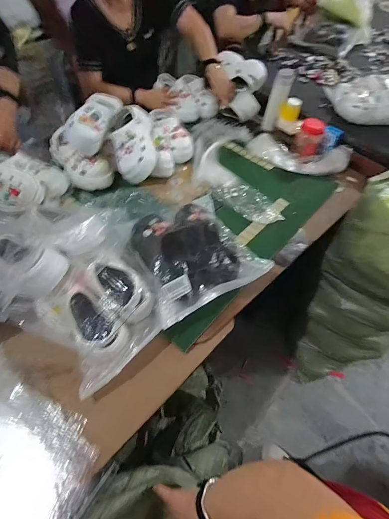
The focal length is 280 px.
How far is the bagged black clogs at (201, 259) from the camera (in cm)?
70.7
